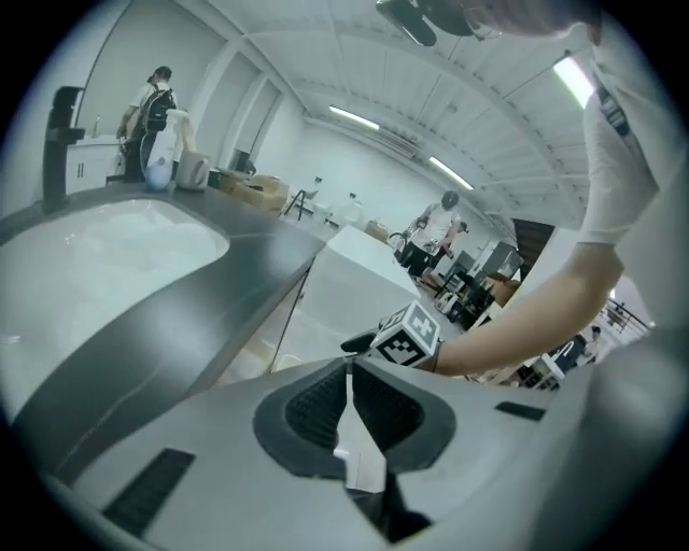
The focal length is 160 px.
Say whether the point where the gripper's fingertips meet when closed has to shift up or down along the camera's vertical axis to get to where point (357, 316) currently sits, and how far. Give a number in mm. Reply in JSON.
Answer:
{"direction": "down", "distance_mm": 246}

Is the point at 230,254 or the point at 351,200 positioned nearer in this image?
the point at 230,254

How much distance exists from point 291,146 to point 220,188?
262.9 cm

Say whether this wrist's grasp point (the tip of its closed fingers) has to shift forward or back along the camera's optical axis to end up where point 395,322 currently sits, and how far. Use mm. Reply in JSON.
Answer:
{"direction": "forward", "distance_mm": 102}

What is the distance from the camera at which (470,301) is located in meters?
2.863

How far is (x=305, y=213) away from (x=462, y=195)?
436.5 centimetres

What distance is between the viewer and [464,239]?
4273 millimetres

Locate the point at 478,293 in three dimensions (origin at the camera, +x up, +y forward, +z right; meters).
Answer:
(-0.307, 2.516, 2.424)

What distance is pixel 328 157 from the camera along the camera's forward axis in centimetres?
382.9

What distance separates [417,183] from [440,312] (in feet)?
11.013

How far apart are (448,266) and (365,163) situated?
3.912 m

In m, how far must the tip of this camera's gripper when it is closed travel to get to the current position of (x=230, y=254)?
0.210

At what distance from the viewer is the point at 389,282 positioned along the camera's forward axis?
3.453 feet

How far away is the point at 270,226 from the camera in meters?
0.336

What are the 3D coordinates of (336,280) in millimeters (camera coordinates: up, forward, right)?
(-25, 1090, -71)

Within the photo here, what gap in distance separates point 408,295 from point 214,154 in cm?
388.4

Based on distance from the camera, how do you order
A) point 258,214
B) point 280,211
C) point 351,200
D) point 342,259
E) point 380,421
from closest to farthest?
point 380,421, point 258,214, point 342,259, point 280,211, point 351,200

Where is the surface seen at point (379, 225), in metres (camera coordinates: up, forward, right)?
(1.378, 4.214, 0.874)

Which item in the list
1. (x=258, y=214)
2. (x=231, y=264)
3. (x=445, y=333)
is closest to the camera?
(x=231, y=264)

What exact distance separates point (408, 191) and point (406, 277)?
3669 mm

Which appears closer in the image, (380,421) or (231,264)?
(380,421)

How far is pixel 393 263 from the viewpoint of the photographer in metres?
1.592

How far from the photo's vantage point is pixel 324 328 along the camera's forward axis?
119.5cm

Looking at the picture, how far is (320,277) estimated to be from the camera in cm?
110.2

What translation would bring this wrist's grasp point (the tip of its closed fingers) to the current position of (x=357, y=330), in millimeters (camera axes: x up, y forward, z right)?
(-371, 1118, 78)

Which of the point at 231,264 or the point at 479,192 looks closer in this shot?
the point at 231,264

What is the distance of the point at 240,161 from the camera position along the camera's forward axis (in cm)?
283.7
